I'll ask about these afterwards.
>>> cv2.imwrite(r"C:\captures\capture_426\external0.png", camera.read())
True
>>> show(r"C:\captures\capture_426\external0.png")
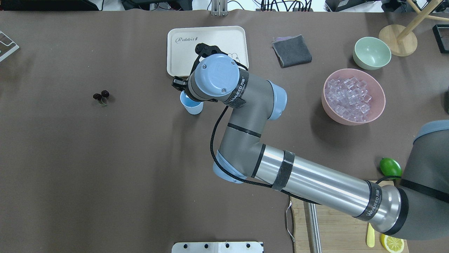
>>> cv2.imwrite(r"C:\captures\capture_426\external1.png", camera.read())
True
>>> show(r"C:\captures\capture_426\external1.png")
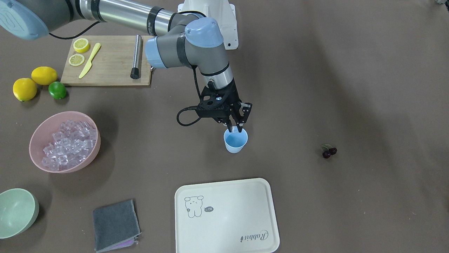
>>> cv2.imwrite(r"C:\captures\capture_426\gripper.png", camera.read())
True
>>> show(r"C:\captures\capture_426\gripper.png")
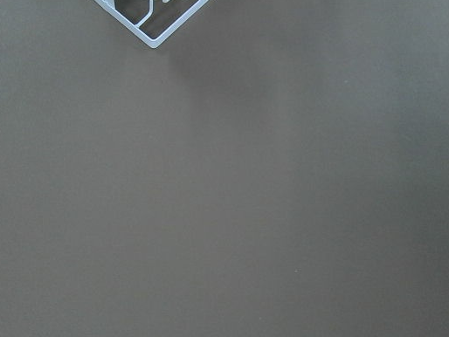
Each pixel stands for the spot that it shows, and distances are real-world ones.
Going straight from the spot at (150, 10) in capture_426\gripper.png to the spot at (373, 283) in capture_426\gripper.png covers 35.2 centimeters.
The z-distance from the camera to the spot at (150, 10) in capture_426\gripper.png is 41.9 centimeters.
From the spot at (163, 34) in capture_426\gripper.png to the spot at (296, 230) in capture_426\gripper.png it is 23.9 centimeters.
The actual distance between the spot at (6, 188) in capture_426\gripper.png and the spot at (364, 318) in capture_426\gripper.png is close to 34.7 centimeters.
